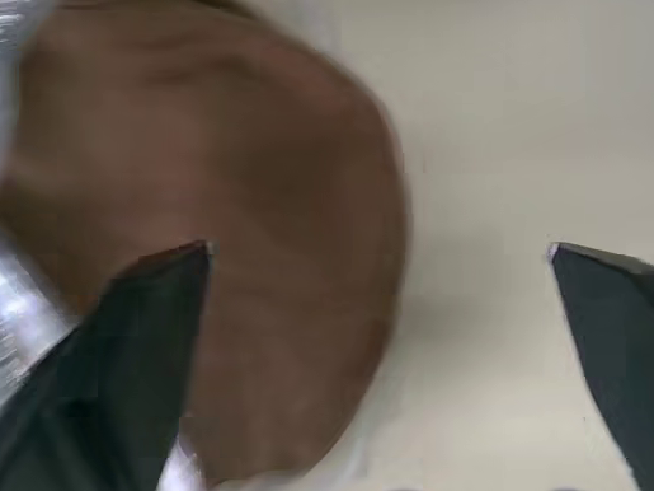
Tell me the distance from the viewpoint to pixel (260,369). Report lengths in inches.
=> 5.5in from the camera.
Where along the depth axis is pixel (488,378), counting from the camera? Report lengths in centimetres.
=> It's 13.4cm away.
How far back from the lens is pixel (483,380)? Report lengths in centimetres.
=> It's 13.5cm away.
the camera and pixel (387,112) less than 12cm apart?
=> no
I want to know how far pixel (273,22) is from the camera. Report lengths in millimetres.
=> Depth: 165mm.
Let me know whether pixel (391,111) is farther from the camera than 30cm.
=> no
